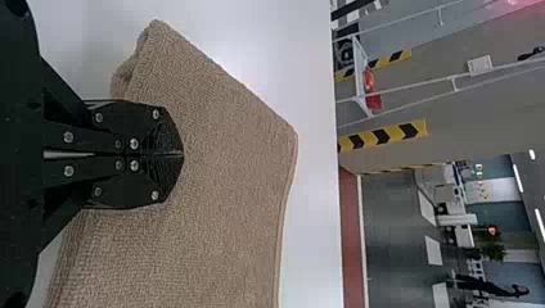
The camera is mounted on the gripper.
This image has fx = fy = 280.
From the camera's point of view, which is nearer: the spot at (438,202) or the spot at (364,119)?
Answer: The spot at (364,119), I think.
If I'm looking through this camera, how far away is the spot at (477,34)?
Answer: It's 6.1 feet away.
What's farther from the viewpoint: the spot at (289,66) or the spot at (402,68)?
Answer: The spot at (402,68) is the farther one.
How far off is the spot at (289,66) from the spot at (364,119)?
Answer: approx 6.0 feet
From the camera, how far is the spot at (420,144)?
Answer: Close to 6.8 feet.
